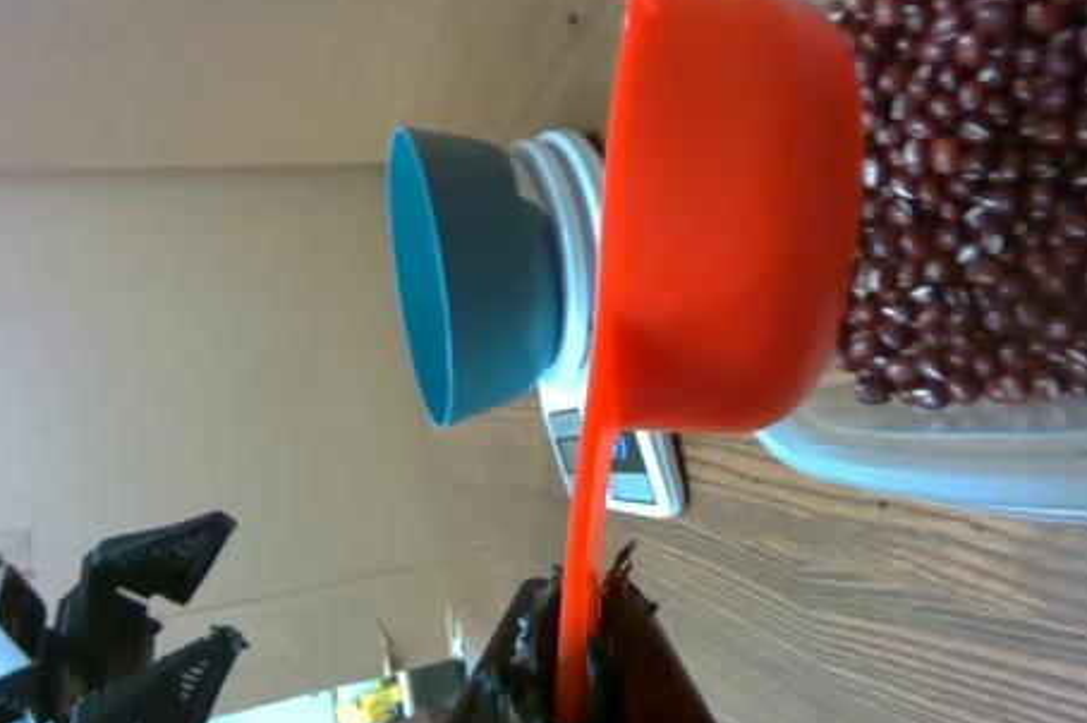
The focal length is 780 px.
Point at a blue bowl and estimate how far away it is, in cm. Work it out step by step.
Pixel: (475, 252)
Endpoints: (458, 136), (496, 406)
Apparent size = sqrt((496 - 458)^2 + (406 - 136)^2) = 273 px
True size ≈ 13.9 cm
Distance from the camera = focal length * true size / apparent size = 780 * 13.9 / 273 = 39.7 cm
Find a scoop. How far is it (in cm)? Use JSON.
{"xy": [731, 211], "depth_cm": 8.7}
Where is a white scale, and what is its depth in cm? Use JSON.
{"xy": [554, 159], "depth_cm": 40.7}
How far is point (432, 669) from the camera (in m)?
1.185
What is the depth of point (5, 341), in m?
0.986
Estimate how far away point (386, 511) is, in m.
1.185
